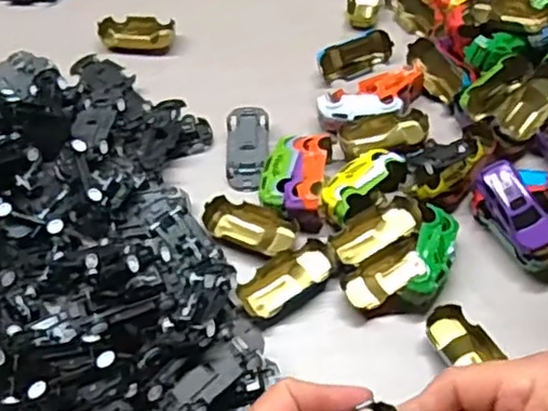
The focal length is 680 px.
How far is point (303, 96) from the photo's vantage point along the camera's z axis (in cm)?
53.5

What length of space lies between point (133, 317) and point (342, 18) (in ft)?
1.060

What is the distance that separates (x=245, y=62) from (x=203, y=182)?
13.1 centimetres

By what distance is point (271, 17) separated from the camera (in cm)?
59.1

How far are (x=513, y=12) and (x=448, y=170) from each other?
0.184m

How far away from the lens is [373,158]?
1.522ft

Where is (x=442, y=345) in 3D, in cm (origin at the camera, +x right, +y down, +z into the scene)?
(9.9, 8.1, 40.1)

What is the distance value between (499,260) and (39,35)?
0.420 m

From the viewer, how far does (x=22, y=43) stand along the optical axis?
58.4 cm

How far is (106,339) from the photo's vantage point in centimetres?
39.3

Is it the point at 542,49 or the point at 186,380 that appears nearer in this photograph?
the point at 186,380

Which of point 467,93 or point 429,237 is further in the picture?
point 467,93

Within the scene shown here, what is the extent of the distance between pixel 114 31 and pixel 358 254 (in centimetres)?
28.7

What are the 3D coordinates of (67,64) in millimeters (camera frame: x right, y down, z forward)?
(-168, -116, 560)

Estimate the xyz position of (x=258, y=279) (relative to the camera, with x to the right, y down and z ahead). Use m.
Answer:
(-0.009, 0.045, 0.430)

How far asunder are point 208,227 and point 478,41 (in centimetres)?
24.7

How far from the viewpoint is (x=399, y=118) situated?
0.502 metres

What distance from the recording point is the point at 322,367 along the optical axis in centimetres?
41.3

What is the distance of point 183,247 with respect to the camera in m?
0.440

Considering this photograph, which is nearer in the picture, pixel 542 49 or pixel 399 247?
pixel 399 247

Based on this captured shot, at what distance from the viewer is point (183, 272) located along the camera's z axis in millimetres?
431

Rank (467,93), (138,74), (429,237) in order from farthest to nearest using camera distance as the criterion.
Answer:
(138,74), (467,93), (429,237)

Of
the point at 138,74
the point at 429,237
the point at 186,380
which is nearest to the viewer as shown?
the point at 186,380
